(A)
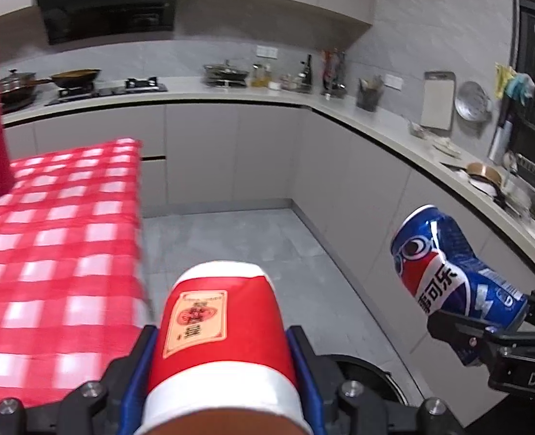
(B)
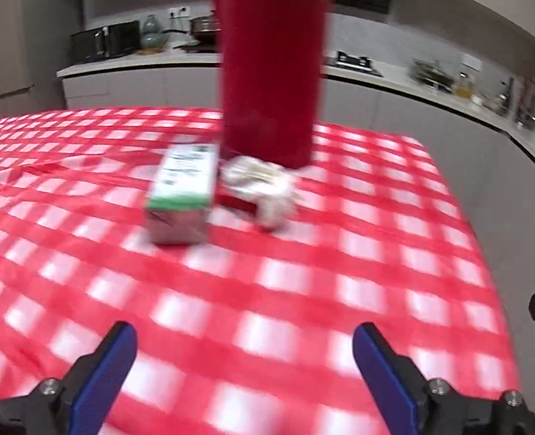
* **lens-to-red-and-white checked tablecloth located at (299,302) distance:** 0.21 m
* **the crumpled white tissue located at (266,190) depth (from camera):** 0.27 m
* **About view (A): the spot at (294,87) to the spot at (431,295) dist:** 2.12 m
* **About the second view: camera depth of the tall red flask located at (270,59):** 0.28 m
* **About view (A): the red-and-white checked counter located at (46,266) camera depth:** 0.22 m
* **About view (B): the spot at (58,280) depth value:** 0.20 m
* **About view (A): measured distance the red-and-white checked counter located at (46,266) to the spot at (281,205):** 1.94 m
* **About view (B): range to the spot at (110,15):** 1.72 m
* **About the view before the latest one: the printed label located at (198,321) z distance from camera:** 0.09 m
